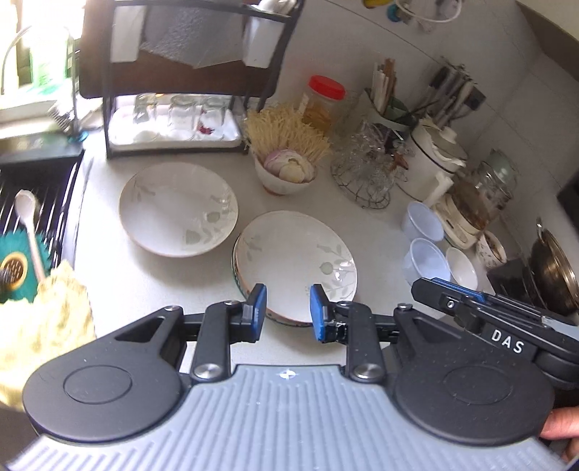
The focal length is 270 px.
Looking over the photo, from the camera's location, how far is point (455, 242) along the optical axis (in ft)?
2.096

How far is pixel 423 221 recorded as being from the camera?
62.3cm

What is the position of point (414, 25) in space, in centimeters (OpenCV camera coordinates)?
(34.3, -55.3, 52.9)

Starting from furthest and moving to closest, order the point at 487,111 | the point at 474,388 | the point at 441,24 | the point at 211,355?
the point at 487,111, the point at 441,24, the point at 211,355, the point at 474,388

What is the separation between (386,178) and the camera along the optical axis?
1.787 ft

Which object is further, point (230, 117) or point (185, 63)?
point (230, 117)

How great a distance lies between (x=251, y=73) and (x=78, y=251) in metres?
0.424

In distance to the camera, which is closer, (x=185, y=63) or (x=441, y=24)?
(x=185, y=63)

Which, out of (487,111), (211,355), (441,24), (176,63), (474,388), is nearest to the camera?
(474,388)

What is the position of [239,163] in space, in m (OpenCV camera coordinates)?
(-0.102, -0.132, 0.535)

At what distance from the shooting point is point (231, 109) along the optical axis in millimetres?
602

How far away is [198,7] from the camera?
27.8 cm

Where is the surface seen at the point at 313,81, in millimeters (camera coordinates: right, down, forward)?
(56, -344, 573)

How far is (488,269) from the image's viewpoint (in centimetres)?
66.2

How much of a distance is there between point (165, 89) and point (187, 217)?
26.3cm

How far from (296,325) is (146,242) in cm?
24.0

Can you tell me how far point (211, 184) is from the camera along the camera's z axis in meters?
0.440

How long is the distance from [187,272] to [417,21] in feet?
2.653

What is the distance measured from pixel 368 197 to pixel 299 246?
0.240 metres

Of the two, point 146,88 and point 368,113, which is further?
point 368,113

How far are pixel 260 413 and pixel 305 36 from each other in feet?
2.195

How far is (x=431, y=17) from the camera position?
501mm

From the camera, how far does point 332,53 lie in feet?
1.859
